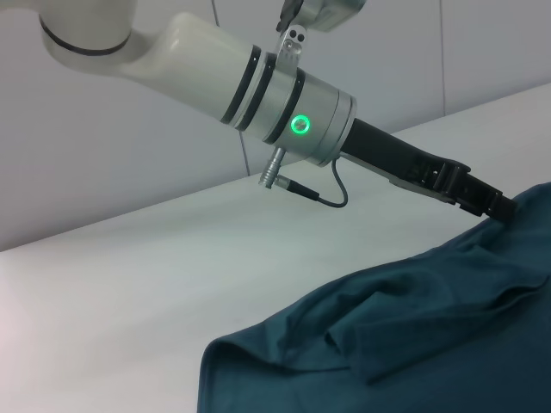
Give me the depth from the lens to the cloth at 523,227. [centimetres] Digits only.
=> 53.1
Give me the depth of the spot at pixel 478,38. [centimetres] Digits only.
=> 88.4
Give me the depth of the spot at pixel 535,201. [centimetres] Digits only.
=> 56.8
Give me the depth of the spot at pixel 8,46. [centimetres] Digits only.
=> 64.3
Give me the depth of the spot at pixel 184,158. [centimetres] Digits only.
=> 79.4
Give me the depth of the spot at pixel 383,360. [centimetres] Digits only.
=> 39.5
